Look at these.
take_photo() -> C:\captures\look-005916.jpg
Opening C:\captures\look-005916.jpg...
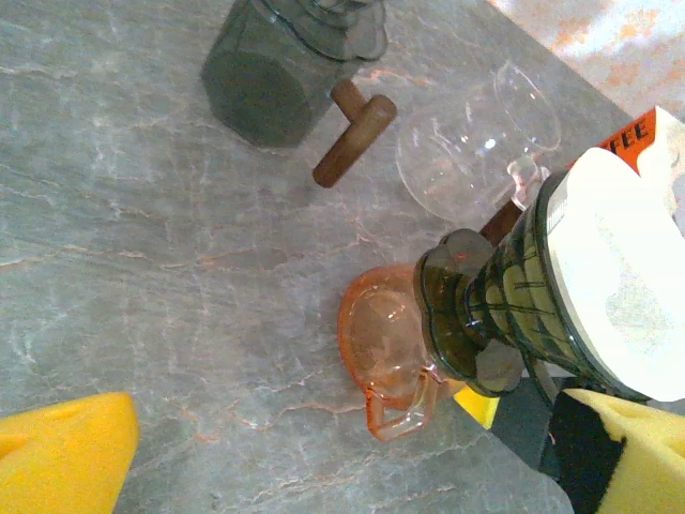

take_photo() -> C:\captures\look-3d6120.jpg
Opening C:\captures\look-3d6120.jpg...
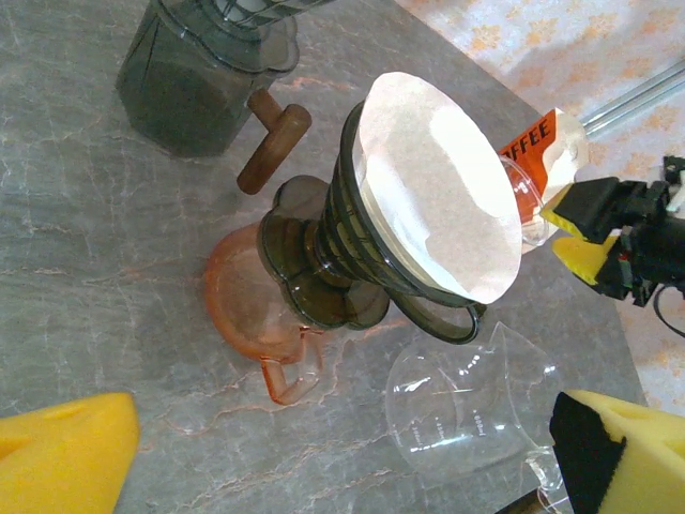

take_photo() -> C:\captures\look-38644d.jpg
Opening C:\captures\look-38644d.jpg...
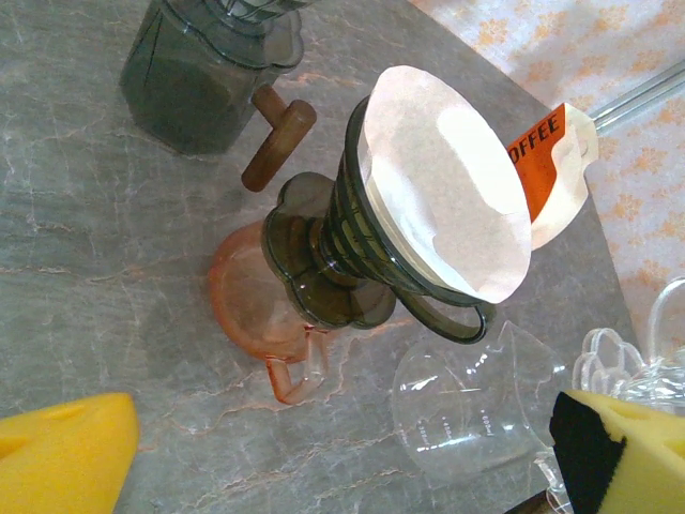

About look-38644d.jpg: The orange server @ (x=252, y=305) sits 6.6 inches from the gripper's fingertips.
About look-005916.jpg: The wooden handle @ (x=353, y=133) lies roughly 8.3 inches from the fingertips.
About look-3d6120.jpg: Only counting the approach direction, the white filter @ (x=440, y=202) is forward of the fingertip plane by 4.0 inches.
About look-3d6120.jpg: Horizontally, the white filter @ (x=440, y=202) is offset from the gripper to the right.
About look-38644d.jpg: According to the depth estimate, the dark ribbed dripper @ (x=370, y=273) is 7.5 inches from the camera.
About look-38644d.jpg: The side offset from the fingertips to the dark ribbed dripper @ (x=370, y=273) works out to 0.5 inches to the right.
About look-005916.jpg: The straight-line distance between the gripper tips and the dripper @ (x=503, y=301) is 4.8 inches.
